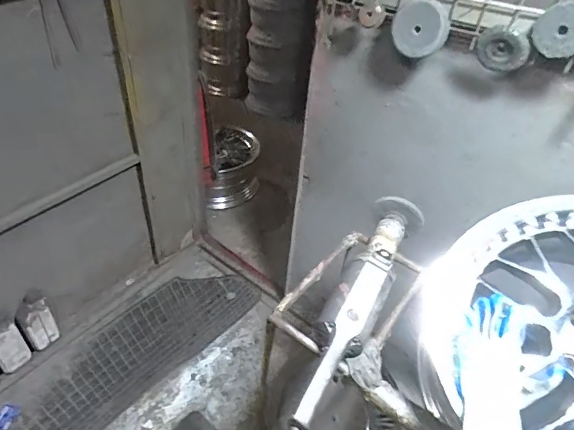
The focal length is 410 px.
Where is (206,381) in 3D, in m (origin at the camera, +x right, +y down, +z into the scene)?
(-0.269, 0.548, 1.357)

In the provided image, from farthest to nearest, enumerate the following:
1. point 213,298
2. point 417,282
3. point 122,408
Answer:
1. point 213,298
2. point 122,408
3. point 417,282

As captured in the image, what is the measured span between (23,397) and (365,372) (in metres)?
1.14

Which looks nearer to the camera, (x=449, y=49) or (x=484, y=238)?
(x=484, y=238)

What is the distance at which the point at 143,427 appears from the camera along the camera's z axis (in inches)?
48.32

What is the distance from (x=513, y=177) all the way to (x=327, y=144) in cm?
43.7

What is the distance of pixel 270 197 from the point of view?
1.98 meters

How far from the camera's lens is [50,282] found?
1248 mm

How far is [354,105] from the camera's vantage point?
1028mm

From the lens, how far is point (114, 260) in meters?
1.34

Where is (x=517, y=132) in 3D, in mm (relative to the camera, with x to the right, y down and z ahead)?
(467, -169, 884)

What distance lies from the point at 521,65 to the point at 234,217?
1.35m

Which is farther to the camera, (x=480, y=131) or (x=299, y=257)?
(x=299, y=257)

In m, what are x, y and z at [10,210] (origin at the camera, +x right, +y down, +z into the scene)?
(-0.756, -0.013, 1.074)

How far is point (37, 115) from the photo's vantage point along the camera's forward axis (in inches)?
48.66

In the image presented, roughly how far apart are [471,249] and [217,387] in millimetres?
988

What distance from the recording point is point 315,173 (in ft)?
3.90

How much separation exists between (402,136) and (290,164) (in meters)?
1.10

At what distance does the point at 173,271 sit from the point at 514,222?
4.220ft

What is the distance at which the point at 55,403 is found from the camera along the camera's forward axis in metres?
1.24

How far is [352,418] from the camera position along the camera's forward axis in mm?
1010

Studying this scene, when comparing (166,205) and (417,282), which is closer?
(417,282)

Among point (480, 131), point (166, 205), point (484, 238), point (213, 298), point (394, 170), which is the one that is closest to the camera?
point (484, 238)
